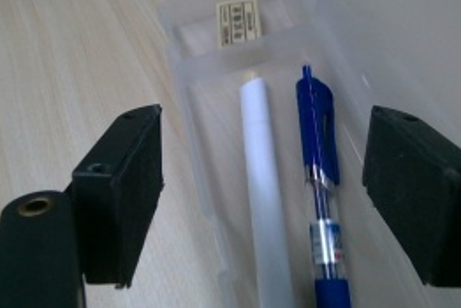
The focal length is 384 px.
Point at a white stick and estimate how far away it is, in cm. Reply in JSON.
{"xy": [268, 183], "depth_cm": 15.7}
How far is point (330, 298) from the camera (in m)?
0.132
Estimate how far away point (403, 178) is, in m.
0.083
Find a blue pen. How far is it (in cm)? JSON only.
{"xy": [321, 183], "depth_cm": 15.4}
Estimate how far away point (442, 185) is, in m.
0.070
